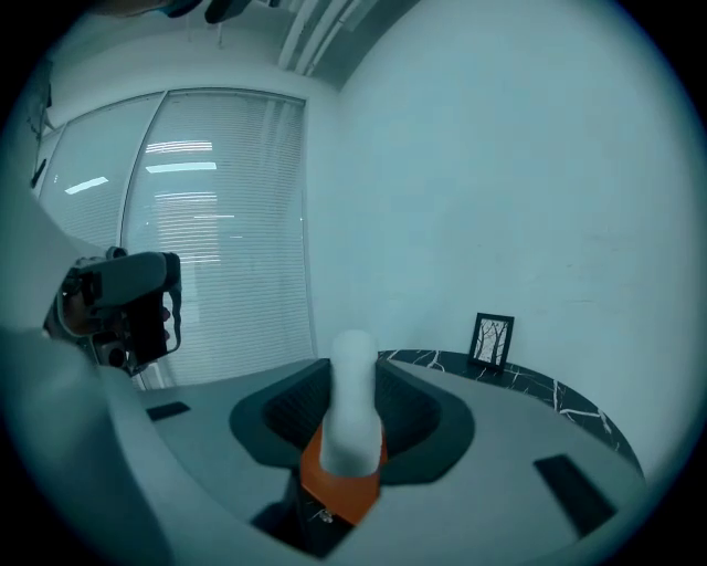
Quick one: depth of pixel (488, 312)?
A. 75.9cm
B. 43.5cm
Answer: B.
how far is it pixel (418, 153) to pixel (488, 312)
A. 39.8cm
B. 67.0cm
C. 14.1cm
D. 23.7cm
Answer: B.
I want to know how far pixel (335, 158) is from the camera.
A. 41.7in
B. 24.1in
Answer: A.
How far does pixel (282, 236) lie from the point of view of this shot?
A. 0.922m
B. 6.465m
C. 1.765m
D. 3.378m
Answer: A.
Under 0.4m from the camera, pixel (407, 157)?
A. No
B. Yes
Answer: A.
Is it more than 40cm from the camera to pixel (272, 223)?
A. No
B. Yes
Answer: B.
